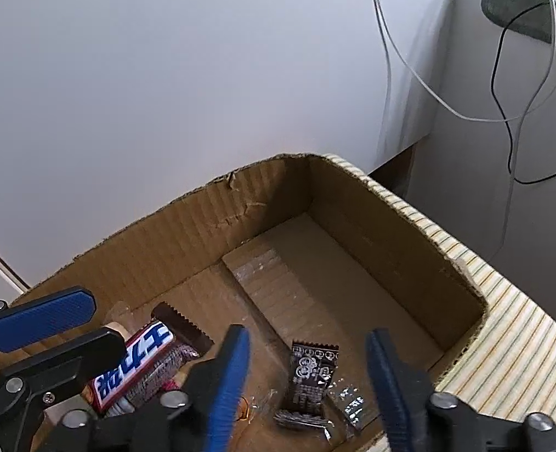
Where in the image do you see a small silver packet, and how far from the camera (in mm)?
(352, 406), 170 mm

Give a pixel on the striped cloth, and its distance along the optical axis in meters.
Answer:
[550,397], 0.148 meters

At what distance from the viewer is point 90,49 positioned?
175 mm

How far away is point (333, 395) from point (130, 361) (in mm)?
114

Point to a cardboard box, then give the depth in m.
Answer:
(413,233), 0.181 m

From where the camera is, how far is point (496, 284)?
214mm

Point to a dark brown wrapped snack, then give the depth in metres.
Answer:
(311, 381), 0.174 metres

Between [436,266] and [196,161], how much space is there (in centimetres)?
21.6

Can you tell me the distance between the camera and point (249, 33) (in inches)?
9.75

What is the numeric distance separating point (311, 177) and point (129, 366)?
17.5cm

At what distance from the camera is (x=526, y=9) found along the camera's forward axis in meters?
0.287

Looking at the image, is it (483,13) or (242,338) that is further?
(483,13)

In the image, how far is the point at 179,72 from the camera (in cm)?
23.2

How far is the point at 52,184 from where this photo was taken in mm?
207

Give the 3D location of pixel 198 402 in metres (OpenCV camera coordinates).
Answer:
(-0.021, 0.044, 0.076)

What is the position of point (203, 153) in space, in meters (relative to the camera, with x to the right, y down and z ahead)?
(-0.067, -0.065, 0.293)

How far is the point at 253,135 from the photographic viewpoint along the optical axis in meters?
0.320

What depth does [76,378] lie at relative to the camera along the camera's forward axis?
9.5cm

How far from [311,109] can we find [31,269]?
1.021 ft

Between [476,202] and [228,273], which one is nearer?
[228,273]

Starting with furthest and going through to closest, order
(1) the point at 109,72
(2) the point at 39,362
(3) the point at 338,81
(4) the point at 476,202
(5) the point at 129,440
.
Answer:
(4) the point at 476,202, (3) the point at 338,81, (1) the point at 109,72, (2) the point at 39,362, (5) the point at 129,440
